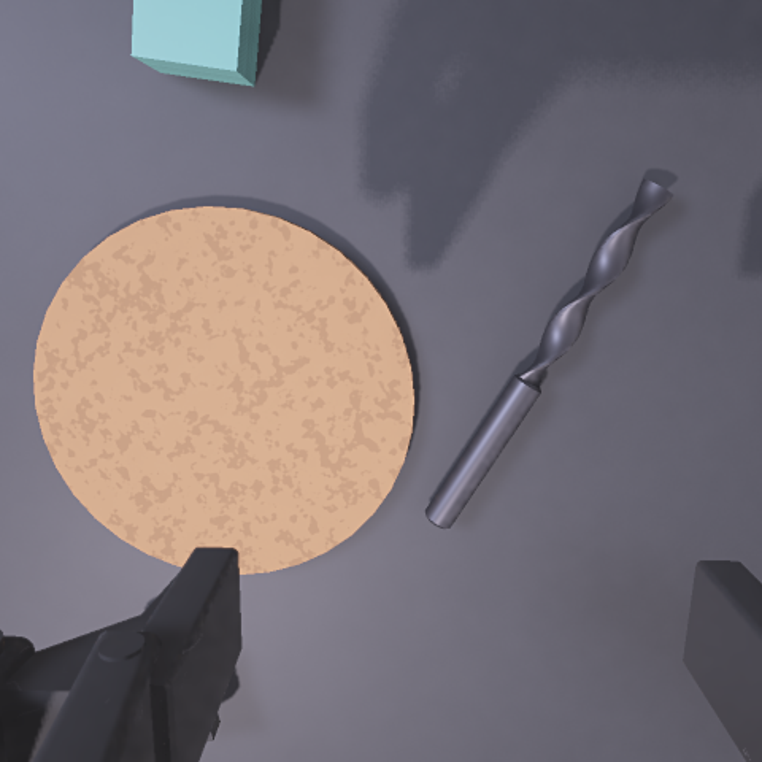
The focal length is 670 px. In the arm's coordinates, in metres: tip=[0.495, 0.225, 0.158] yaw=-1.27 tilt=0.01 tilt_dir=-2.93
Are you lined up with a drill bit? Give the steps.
Drill bit: pixel (550, 348)
Spot straight below the gripper: (438, 435)
Offset right in the image ≈ 0.025 m
Offset up in the image ≈ 0.025 m
Image right, in the arm's axes = (cos(yaw), sin(yaw)) = (cos(-1.27), sin(-1.27)) = (0.296, -0.955)
Image up, in the arm's axes = (-sin(yaw), cos(yaw)) = (0.955, 0.296)
Move = offset right × image right + offset up × image up = 0.025 × (0.296, -0.955) + 0.025 × (0.955, 0.296) = (0.031, -0.016) m
Goal = tip + move = (0.495, 0.225) + (0.031, -0.016) = (0.526, 0.209) m
Distance to move = √(0.031² + (-0.016)²) = 0.035 m
Lined up (within 0.02 m)? 0.035 ≥ 0.02, so no
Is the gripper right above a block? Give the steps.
Block: pixel (199, 38)
Spot straight below the gripper: (438, 435)
Offset right in the image ≈ -0.053 m
Offset up in the image ≈ 0.088 m
Image right, in the arm's axes = (cos(yaw), sin(yaw)) = (cos(-1.27), sin(-1.27)) = (0.296, -0.955)
Image up, in the arm's axes = (-sin(yaw), cos(yaw)) = (0.955, 0.296)
Move = offset right × image right + offset up × image up = -0.053 × (0.296, -0.955) + 0.088 × (0.955, 0.296) = (0.068, 0.077) m
Goal = tip + move = (0.495, 0.225) + (0.068, 0.077) = (0.563, 0.302) m
Distance to move = √(0.068² + 0.077²) = 0.103 m
Lined up (within 0.02 m)? 0.103 ≥ 0.02, so no
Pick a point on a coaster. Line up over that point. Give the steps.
Coaster: pixel (224, 388)
Spot straight below the gripper: (438, 435)
Offset right in the image ≈ -0.054 m
Offset up in the image ≈ 0.012 m
Image right, in the arm's axes = (cos(yaw), sin(yaw)) = (cos(-1.27), sin(-1.27)) = (0.296, -0.955)
Image up, in the arm's axes = (-sin(yaw), cos(yaw)) = (0.955, 0.296)
Move = offset right × image right + offset up × image up = -0.054 × (0.296, -0.955) + 0.012 × (0.955, 0.296) = (-0.005, 0.055) m
Goal = tip + move = (0.495, 0.225) + (-0.005, 0.055) = (0.490, 0.280) m
Distance to move = √((-0.005)² + 0.055²) = 0.055 m
Already lined up (within 0.02 m)? 0.055 ≥ 0.02, so no
